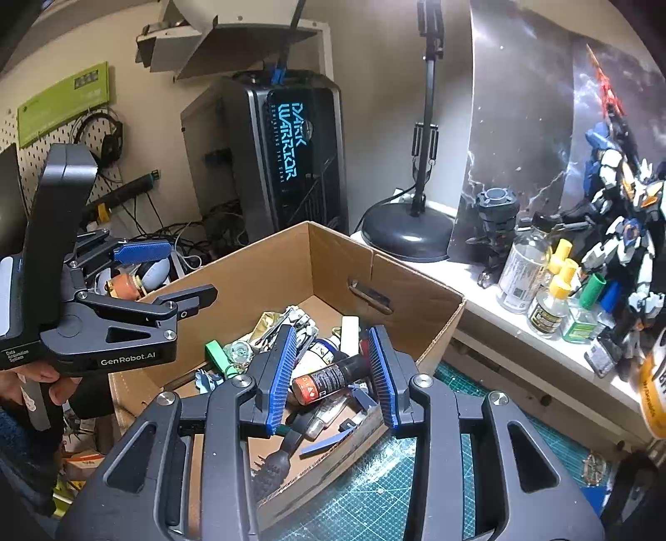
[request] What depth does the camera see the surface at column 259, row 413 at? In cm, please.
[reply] 6.4 centimetres.
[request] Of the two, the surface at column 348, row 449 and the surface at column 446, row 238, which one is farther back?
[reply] The surface at column 446, row 238.
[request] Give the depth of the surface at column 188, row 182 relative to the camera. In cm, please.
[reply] 77.8 centimetres.
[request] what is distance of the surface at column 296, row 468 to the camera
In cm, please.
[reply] 22.8 centimetres.
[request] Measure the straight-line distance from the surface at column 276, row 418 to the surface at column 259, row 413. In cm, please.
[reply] 0.6 centimetres.
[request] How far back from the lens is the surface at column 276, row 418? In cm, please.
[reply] 6.7 centimetres.
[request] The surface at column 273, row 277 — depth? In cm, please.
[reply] 39.6 centimetres.
